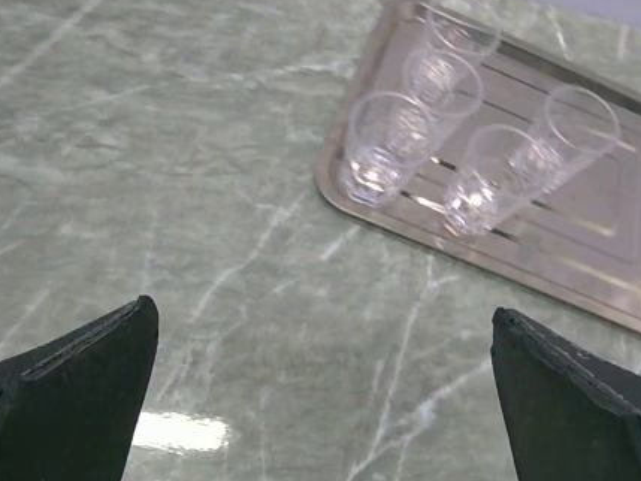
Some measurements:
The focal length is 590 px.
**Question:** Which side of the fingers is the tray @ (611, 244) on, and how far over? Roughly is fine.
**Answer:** 9 inches to the right.

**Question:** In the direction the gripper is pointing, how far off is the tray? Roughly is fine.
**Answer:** About 10 inches.

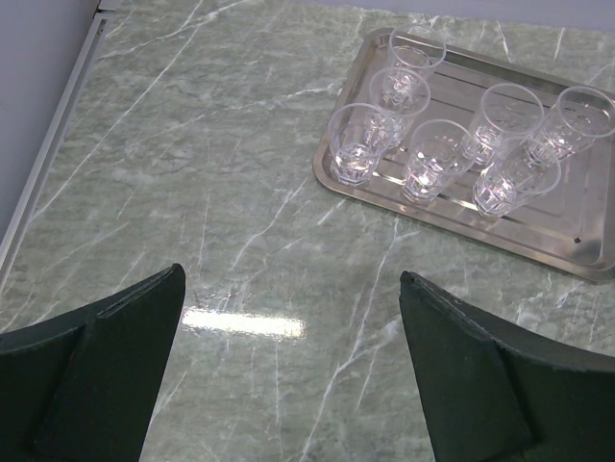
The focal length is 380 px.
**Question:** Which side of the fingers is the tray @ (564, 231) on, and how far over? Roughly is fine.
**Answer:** 11 inches to the right.

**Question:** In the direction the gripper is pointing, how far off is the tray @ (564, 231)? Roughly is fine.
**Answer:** About 7 inches.

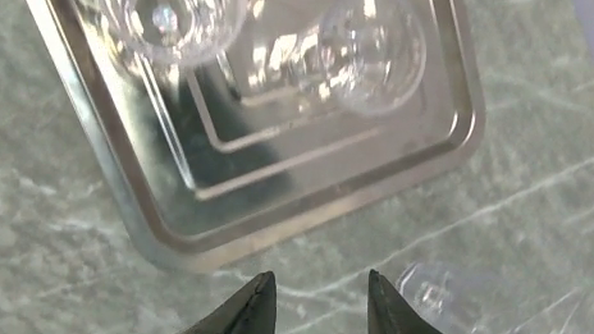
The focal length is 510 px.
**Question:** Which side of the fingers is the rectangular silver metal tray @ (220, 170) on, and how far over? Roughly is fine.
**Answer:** 3 inches to the left.

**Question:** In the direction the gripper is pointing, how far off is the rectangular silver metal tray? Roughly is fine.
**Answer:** About 6 inches.

